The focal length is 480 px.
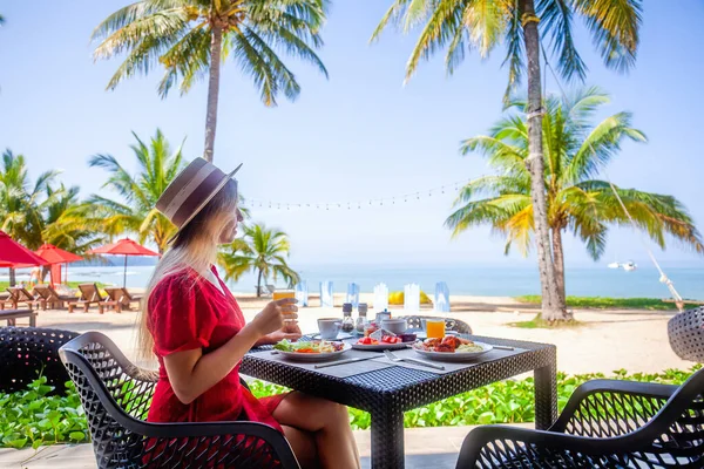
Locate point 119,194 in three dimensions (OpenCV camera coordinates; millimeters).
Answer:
(-7975, -1386, 16422)

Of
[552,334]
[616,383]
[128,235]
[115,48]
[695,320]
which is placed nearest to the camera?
[616,383]

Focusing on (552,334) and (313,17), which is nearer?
(552,334)

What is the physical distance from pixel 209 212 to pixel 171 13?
11.0 m

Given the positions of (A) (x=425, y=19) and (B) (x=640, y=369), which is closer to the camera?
(B) (x=640, y=369)

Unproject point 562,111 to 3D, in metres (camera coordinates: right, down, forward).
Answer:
(5.73, -3.33, 13.04)

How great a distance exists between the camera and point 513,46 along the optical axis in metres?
10.8

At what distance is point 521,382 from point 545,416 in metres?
2.39

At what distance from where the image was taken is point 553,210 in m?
12.9

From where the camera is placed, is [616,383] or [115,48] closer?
[616,383]

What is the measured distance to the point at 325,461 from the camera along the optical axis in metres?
1.49

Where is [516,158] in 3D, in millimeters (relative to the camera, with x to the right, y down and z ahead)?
(4479, -2056, 13031)

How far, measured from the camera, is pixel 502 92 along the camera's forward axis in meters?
12.0

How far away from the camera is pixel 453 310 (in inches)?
567

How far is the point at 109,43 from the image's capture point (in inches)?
418

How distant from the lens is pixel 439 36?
1030cm

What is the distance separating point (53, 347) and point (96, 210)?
47.3 feet

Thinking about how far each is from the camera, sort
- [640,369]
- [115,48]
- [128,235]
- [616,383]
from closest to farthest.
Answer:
[616,383] → [640,369] → [115,48] → [128,235]

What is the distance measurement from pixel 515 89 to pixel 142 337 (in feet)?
38.2

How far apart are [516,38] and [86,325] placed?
11.4 m

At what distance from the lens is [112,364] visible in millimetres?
1802

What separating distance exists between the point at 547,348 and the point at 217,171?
1414mm

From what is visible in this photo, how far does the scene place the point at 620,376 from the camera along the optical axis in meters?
4.72
